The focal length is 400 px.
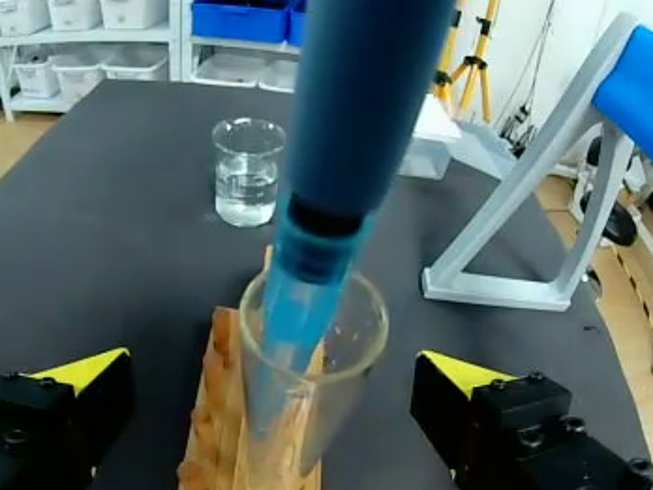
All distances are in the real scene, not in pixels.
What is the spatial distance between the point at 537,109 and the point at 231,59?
196.7 cm

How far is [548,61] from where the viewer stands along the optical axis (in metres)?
2.039

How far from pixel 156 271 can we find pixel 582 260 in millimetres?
377

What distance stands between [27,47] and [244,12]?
160.9cm

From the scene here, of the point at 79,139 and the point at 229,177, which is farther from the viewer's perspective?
the point at 79,139

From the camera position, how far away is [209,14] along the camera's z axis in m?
1.395

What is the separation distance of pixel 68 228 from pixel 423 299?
1.099 ft

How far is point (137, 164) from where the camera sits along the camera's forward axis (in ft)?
1.341

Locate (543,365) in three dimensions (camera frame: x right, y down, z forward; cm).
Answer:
(19.3, 10.7, 30.1)

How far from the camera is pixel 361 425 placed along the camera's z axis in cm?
24.7

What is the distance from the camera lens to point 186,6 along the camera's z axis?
1.422m

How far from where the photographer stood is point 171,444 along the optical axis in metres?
0.212

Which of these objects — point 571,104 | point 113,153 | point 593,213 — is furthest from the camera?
point 113,153

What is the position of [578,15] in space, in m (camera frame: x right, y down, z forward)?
(1.654, -1.367, 1.807)

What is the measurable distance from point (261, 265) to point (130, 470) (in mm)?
198

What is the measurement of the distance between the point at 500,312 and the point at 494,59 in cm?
224.9

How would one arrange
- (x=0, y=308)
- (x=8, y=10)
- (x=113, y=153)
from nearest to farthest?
(x=0, y=308) → (x=113, y=153) → (x=8, y=10)

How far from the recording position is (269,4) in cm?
180.3

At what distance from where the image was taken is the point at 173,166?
1.366 feet

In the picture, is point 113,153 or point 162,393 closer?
point 162,393

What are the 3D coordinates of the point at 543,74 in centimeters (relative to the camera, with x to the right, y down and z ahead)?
(143.0, -104.6, 210.0)

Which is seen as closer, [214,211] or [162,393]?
[162,393]

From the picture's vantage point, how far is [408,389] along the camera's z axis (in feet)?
0.893
